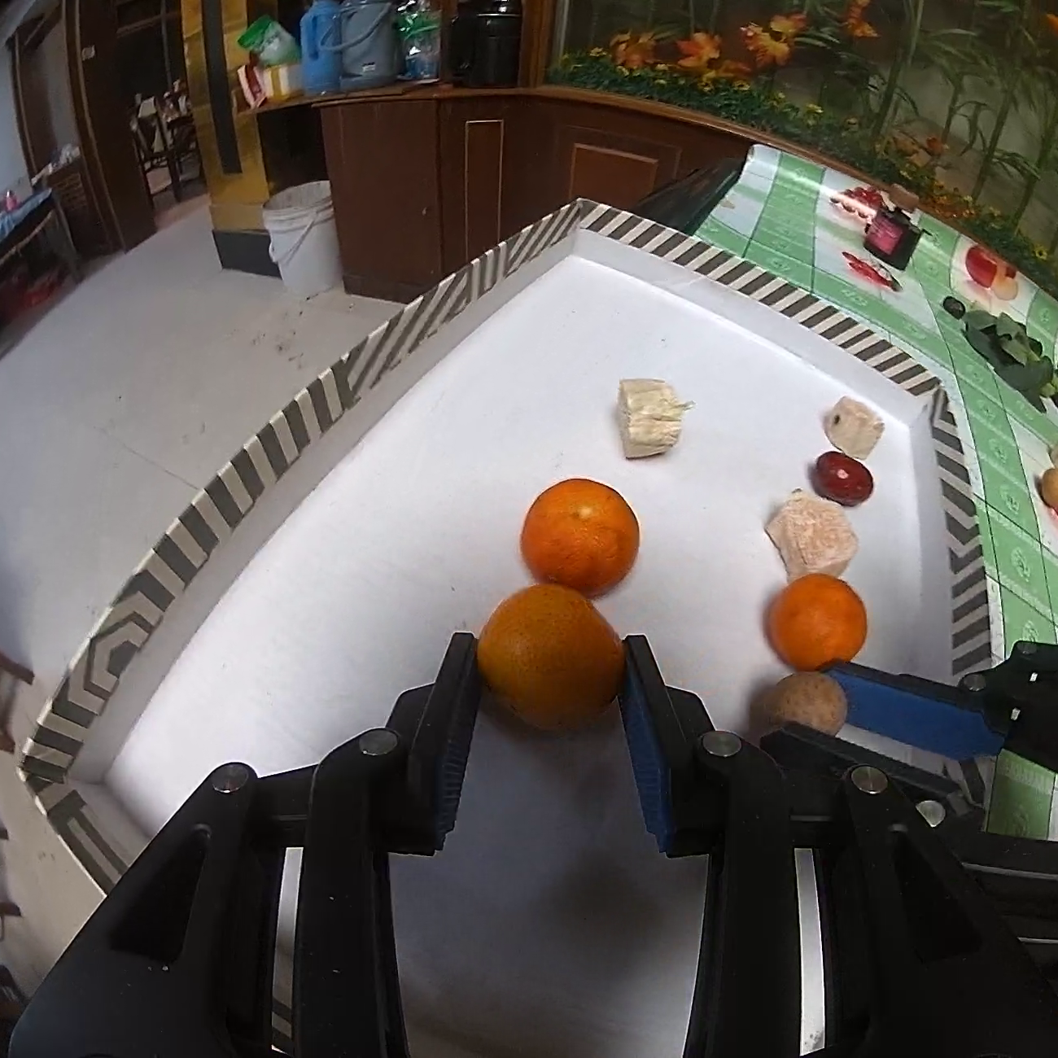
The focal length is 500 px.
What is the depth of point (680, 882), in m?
0.10
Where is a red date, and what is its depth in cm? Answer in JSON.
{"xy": [841, 479], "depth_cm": 17.2}
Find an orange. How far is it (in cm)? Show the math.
Pixel: (547, 652)
Edges: (499, 604), (605, 709)
Apparent span = √((605 − 499)² + (709 − 604)²) = 149 px
Actual span ≈ 3.3 cm
Distance from the camera = focal length × actual span ÷ apparent span = 500 × 3.3 ÷ 149 = 11.1 cm
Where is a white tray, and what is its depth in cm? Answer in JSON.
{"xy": [547, 934], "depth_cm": 9.4}
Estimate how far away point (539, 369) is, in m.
0.20
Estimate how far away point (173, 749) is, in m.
0.10
